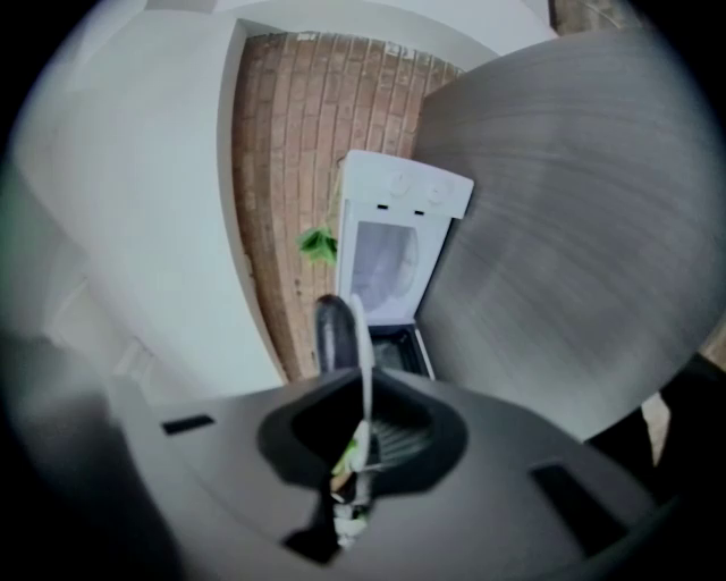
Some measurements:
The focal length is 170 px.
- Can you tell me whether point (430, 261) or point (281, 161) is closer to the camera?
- Point (430, 261)
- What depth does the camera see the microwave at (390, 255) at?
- Approximately 62.7 centimetres
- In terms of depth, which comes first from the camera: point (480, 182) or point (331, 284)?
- Point (480, 182)
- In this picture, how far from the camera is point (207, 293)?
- Approximately 62.0 centimetres
